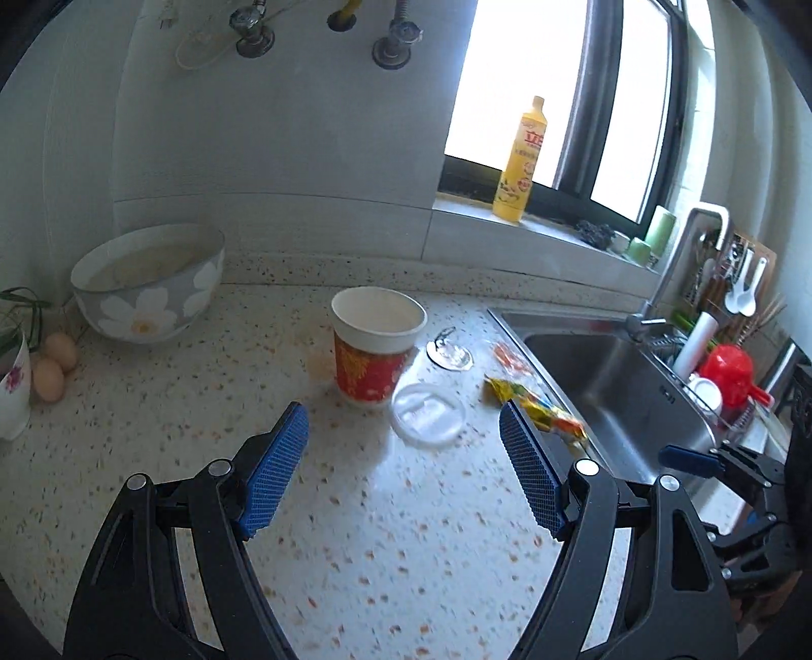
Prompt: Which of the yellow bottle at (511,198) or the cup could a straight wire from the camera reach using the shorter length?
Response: The cup.

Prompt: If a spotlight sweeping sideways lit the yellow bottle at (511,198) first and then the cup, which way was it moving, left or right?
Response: Left.

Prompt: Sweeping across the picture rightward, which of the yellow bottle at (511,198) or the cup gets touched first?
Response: The cup.

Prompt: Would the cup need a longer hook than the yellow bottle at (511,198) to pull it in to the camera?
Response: No.

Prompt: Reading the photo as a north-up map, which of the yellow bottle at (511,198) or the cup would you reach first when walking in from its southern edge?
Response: The cup.

